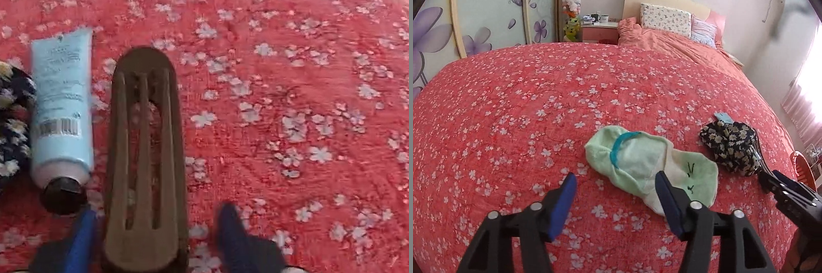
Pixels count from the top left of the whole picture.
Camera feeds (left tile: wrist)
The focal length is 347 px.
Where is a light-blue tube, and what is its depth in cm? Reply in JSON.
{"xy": [62, 104], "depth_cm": 14.1}
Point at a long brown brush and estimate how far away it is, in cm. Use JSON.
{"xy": [145, 154], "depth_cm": 12.5}
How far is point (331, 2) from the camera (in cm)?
21.2
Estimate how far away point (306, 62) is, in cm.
17.6
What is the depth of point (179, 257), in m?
0.103
